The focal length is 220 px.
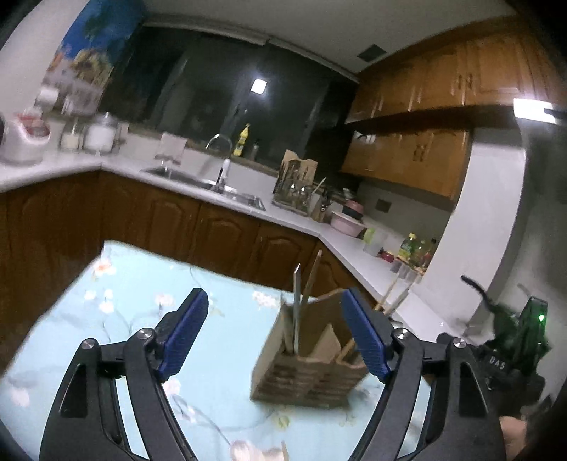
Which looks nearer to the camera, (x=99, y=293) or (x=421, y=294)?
(x=99, y=293)

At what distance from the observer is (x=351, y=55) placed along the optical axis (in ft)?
4.310

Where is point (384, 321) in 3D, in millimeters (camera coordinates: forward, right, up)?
(82, 49, -39)

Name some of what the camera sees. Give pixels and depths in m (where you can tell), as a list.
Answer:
- L-shaped white counter (198, 166): 1.578 m
- wooden chopstick (311, 278)
- wooden utensil holder (308, 369): 0.224 m
- dish rack (293, 191): 1.560 m

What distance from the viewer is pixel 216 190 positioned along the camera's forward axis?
1.436 m

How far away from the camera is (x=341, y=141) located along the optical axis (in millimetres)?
1837

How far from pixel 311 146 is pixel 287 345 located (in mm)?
1846

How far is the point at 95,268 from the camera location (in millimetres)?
339

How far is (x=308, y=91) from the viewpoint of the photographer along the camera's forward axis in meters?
1.667

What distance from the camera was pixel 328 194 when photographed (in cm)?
162.1

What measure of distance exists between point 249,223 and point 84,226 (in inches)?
40.79

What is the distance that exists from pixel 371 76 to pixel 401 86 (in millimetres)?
558

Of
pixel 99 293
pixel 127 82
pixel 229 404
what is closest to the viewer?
pixel 229 404

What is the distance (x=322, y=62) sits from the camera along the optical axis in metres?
1.552

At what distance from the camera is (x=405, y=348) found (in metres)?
0.062

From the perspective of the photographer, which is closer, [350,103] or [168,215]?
[168,215]

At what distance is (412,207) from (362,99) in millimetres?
998

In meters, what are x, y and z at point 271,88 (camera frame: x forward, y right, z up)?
(1.618, -0.015, 1.267)
